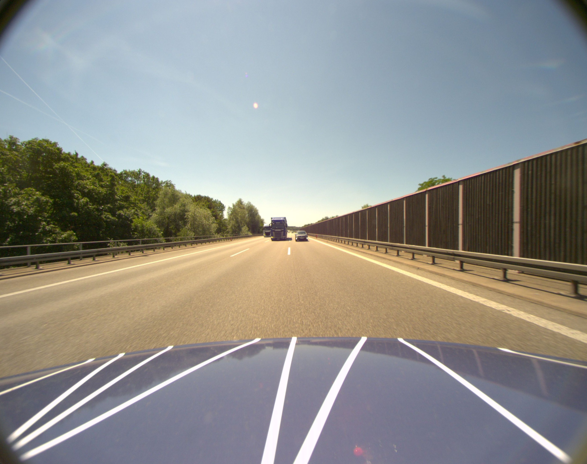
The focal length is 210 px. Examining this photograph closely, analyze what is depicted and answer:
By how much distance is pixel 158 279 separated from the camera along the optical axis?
7.77m

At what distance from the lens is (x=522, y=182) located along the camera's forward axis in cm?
590

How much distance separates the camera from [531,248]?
18.8ft

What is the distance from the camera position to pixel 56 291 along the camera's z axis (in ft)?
21.0

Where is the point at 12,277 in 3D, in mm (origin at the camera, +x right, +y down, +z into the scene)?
(-11369, 1724, 8292)

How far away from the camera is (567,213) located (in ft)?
16.4

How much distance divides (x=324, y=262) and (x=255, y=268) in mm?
3473

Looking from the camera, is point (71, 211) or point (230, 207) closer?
point (71, 211)

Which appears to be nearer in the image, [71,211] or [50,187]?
[50,187]

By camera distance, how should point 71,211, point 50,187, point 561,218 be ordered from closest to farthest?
point 561,218, point 50,187, point 71,211

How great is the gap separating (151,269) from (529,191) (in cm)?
1423

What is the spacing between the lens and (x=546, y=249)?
5410mm

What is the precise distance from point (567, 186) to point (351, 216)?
17.8m

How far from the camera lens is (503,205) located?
6.42 m

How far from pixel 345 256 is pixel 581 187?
884cm

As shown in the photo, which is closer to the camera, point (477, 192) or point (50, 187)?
point (477, 192)

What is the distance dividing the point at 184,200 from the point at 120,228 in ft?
64.2

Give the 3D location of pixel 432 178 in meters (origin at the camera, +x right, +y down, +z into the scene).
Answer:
(32.67, -13.18, 48.85)

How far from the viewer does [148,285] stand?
6.82 m

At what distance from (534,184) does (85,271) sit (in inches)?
686

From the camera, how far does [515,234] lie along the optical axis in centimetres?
612

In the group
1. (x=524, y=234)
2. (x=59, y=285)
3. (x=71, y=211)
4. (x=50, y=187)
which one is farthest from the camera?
(x=71, y=211)

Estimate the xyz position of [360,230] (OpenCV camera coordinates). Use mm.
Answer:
(6350, -374, 19893)
